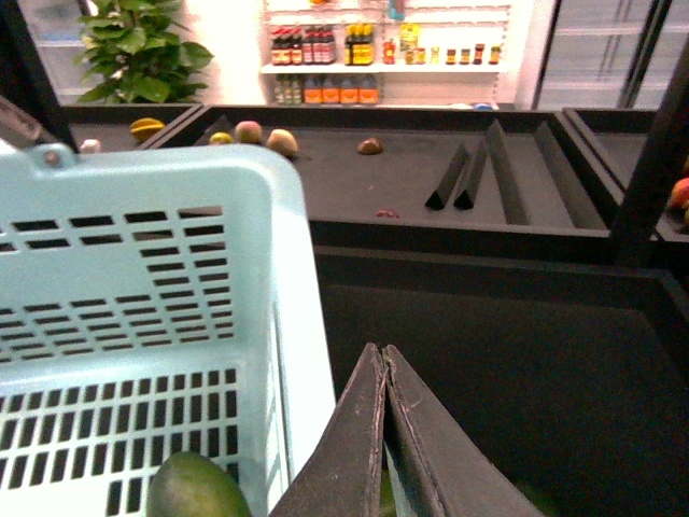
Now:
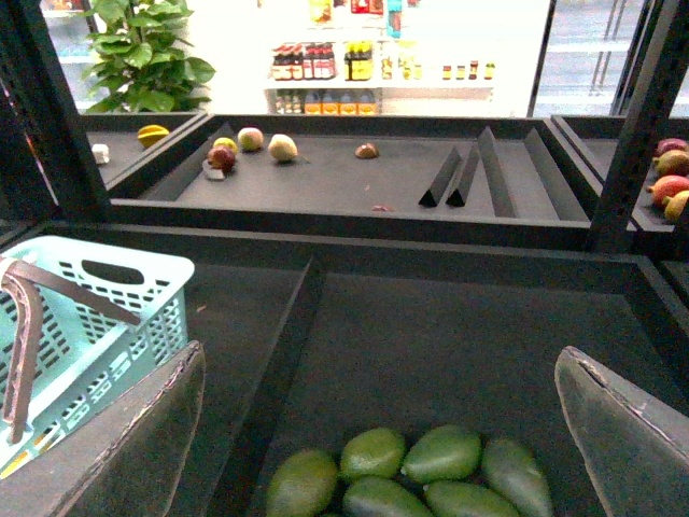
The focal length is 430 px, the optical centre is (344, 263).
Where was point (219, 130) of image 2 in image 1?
[215, 124]
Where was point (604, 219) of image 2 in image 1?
[625, 231]
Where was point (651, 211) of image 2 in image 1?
[670, 215]
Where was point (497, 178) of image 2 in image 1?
[507, 177]
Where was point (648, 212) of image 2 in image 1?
[667, 217]
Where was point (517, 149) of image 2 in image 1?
[527, 144]
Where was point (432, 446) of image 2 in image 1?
hidden
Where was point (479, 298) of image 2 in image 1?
[491, 314]
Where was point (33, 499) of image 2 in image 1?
on the gripper
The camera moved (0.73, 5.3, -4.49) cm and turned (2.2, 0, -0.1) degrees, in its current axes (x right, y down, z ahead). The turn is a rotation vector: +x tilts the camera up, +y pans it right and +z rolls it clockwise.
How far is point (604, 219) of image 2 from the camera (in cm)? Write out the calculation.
In image 1: (625, 231)
Lens distortion: small
Without the rotation = (625, 231) rotated by (-2.2, 0, 0.1) degrees = (624, 248)
Shift in y = 248 − 219 = 29 px
Pixels from centre = 248 − 263 = -15 px
Depth = (focal length × move down − pixels from centre × move ahead) ÷ shift = (430 × 5.3 − (-15) × (-4.49)) ÷ 29 = (2279 − 67.35) ÷ 29 = 2211.65 ÷ 29 = 76.3 cm
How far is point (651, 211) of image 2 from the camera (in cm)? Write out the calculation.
In image 1: (670, 215)
Lens distortion: small
Without the rotation = (670, 215) rotated by (-2.2, 0, 0.1) degrees = (669, 232)
Shift in y = 232 − 211 = 21 px
Pixels from centre = 232 − 263 = -31 px
Depth = (focal length × move down − pixels from centre × move ahead) ÷ shift = (430 × 5.3 − (-31) × (-4.49)) ÷ 21 = (2279 − 139.19) ÷ 21 = 2139.81 ÷ 21 = 101.9 cm
